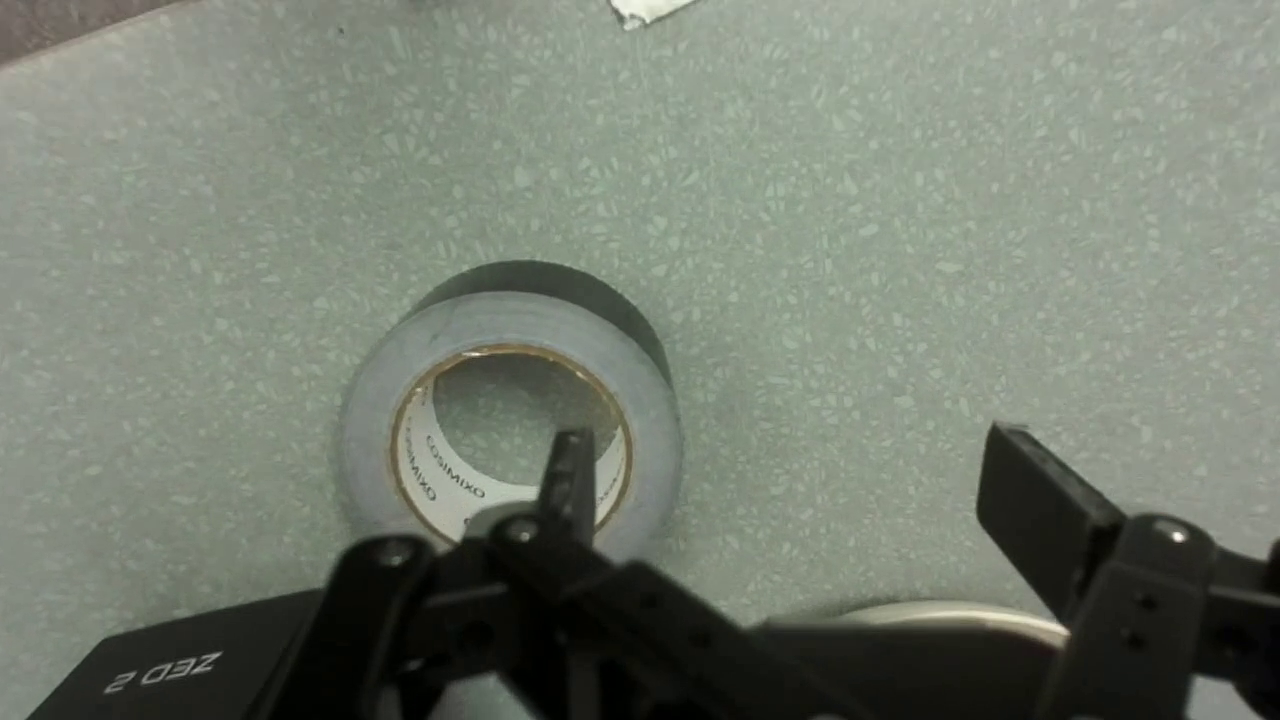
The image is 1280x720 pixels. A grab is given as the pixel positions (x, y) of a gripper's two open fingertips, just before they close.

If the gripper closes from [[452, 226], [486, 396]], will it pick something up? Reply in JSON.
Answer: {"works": true}

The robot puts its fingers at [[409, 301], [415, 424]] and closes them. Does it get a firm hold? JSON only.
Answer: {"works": false, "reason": "too_narrow"}

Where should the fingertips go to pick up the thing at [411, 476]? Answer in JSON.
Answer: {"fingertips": [[348, 340], [474, 388]]}

